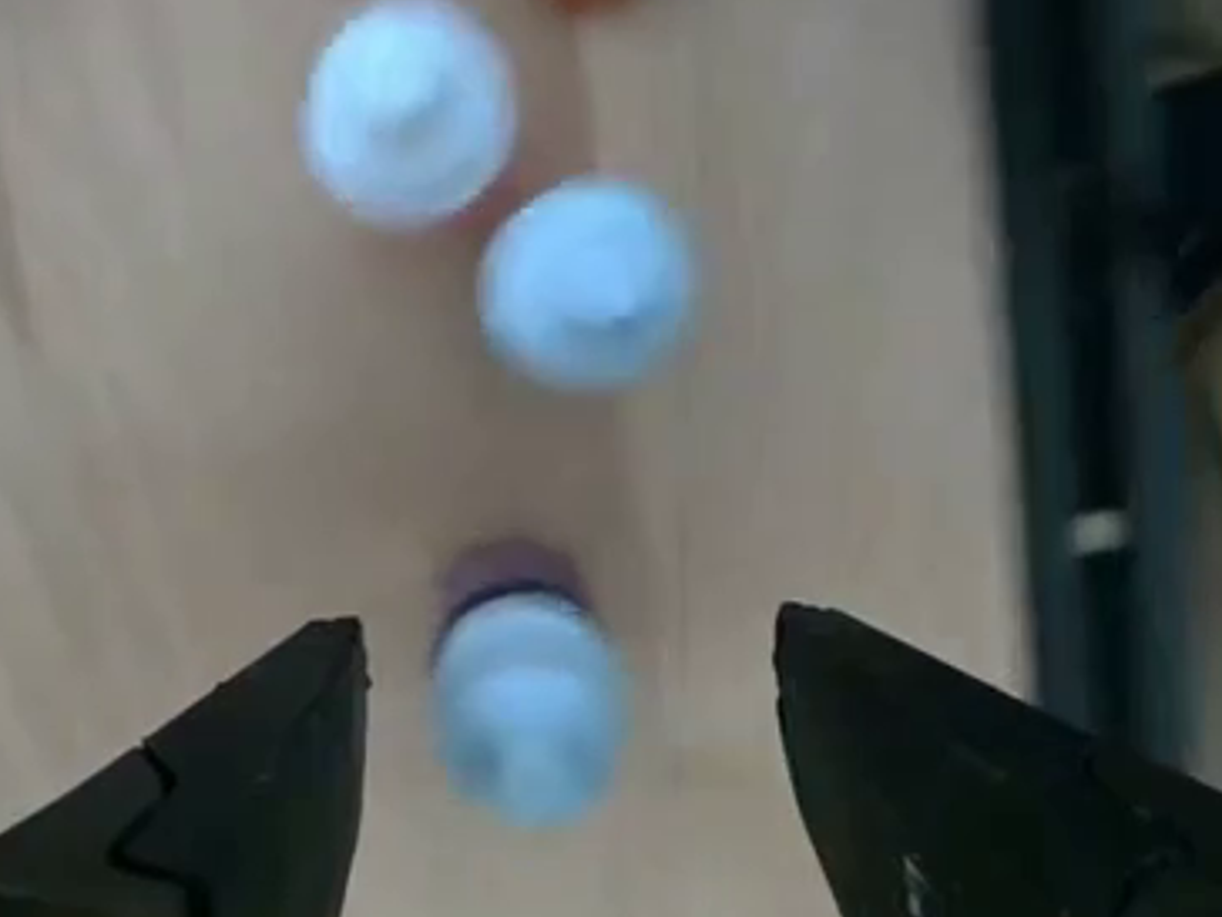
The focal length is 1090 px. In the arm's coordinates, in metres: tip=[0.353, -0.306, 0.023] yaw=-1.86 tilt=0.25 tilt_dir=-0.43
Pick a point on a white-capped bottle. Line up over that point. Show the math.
White-capped bottle: pixel (525, 670)
Going straight down, the gripper lands at: (562, 639)
Offset right in the image ≈ -0.005 m
Offset up in the image ≈ 0.002 m
Image right, in the arm's axes = (cos(yaw), sin(yaw)) = (cos(-1.86), sin(-1.86)) = (-0.285, -0.958)
Image up, in the arm's axes = (-sin(yaw), cos(yaw)) = (0.958, -0.285)
Move = offset right × image right + offset up × image up = -0.005 × (-0.285, -0.958) + 0.002 × (0.958, -0.285) = (0.003, 0.004) m
Target = tip + move = (0.353, -0.306) + (0.003, 0.004) = (0.356, -0.302) m
Distance to move = √(0.003² + 0.004²) = 0.005 m
Lined up to begin with (within 0.02 m)? 0.005 < 0.02, so yes
